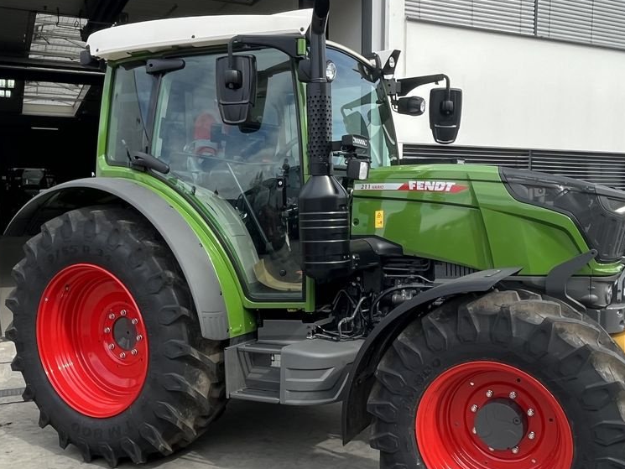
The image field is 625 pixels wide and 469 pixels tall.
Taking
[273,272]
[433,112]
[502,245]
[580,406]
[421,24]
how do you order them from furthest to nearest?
[421,24] → [433,112] → [273,272] → [502,245] → [580,406]

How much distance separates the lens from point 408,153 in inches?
358

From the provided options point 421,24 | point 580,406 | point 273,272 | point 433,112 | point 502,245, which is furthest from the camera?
point 421,24

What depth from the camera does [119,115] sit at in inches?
161

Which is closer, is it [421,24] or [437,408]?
[437,408]

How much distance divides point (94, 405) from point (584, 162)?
8.96m

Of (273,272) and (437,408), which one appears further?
(273,272)

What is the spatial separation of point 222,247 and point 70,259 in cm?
90

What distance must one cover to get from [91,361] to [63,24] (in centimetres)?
1098

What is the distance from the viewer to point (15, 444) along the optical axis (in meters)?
4.01

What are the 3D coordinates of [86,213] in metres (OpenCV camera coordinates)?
(-1.29, -0.11, 3.83)

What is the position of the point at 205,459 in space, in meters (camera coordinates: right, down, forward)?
(-0.62, 1.30, 3.72)

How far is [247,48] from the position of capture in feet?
11.7

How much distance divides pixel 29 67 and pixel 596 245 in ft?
45.1

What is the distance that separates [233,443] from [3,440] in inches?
56.6

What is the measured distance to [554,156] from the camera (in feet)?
33.4

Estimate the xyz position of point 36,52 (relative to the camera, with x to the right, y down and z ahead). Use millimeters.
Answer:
(-6426, -4212, 15902)

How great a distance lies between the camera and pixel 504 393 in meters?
2.73

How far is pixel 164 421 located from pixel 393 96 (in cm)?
246

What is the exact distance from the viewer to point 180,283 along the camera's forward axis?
351cm

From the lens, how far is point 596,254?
2.95 meters

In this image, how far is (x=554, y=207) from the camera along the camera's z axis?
9.78ft

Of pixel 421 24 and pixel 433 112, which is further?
pixel 421 24
